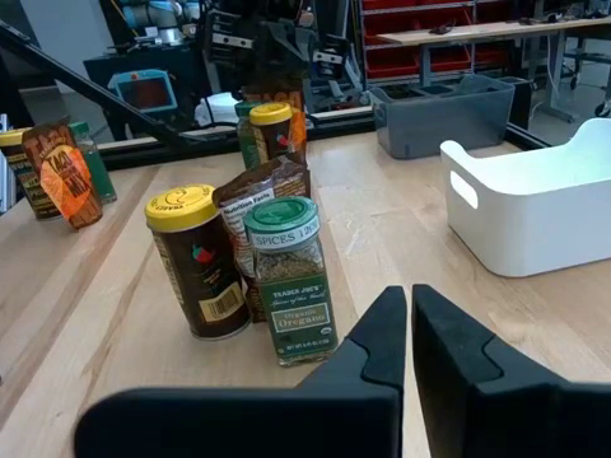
Holding the brown packet in place, does the gripper have to shift left to align with it horizontally?

yes

Is it the white tray @ [574, 191] or the green-lidded jar @ [289, 280] that is farther from the gripper's fingertips?

the white tray

Which way, left or right, should the yellow-lidded jar @ [196, 260] be dragged across the image to reach the green-lidded jar @ [289, 280]?

right

In the wrist camera image, which vertical direction is the brown packet from the yellow-lidded jar @ [196, 260]? Reply with down or up.

up

